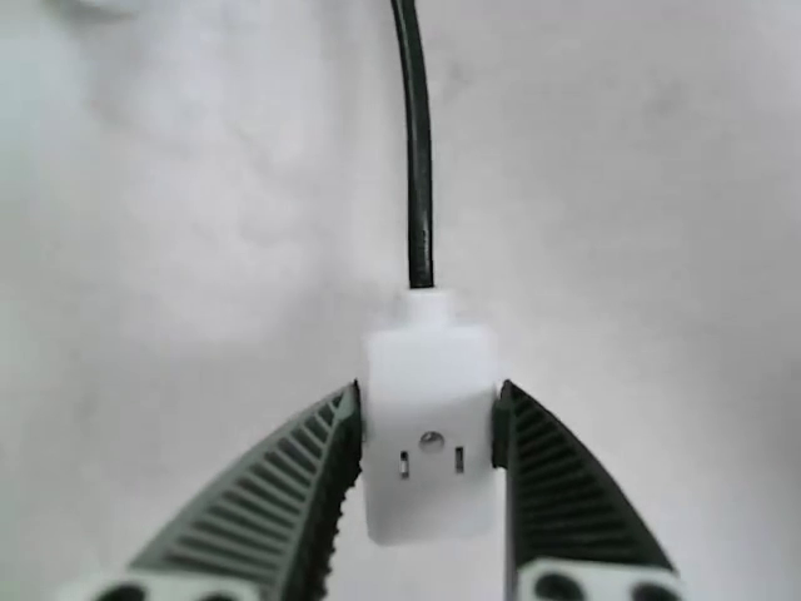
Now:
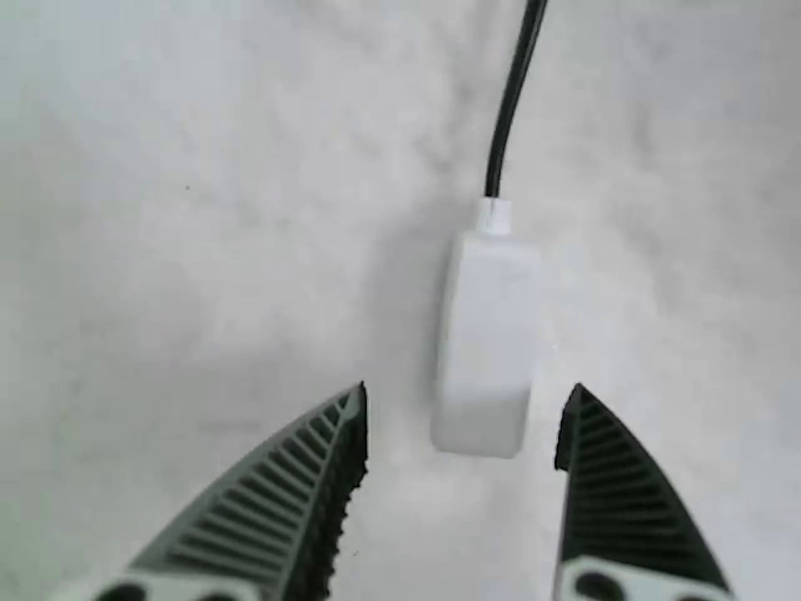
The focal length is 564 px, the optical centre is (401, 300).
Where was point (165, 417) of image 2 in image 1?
[78, 476]
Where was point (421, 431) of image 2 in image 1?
hidden
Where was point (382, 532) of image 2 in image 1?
hidden
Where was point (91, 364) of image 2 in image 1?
[7, 439]
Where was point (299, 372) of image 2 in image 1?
[185, 427]
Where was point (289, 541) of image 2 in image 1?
on the gripper
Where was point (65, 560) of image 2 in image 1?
out of view
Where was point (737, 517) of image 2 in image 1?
hidden
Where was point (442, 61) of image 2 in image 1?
[255, 159]
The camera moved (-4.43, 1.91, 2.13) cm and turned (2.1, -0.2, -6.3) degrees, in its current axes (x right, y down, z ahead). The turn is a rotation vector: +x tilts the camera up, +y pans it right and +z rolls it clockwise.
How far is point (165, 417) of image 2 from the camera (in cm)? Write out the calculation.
In image 1: (78, 476)
Lens distortion: small
Corrected for the turn = (78, 476) rotated by (-2.1, 0.2, 6.3) degrees = (58, 462)
Parallax in x = 58 - 165 = -107 px
Pixels from centre = 58 - 401 = -343 px
Depth = (focal length * move right - pixels from centre * move ahead) / parallax = (564 * (-4.43) - (-343) * 2.13) / (-107) = (-2498.52 - (-730.59)) / (-107) = -1767.93 / (-107) = 16.5 cm
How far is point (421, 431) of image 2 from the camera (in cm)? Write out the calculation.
In image 1: hidden, so can't triangulate
Depth by eye ≈ 16.2 cm
